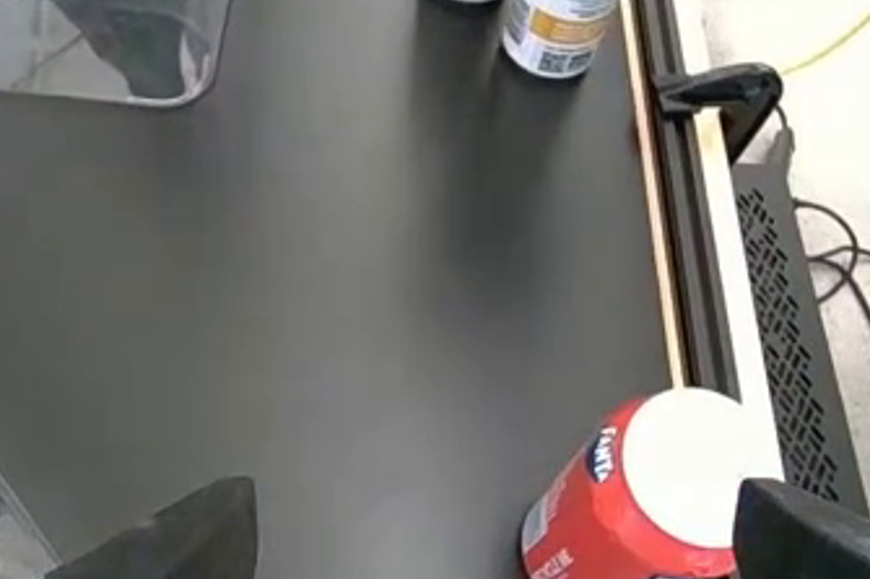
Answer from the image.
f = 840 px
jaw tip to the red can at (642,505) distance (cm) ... 17
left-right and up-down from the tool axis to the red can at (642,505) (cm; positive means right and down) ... (6, 8)
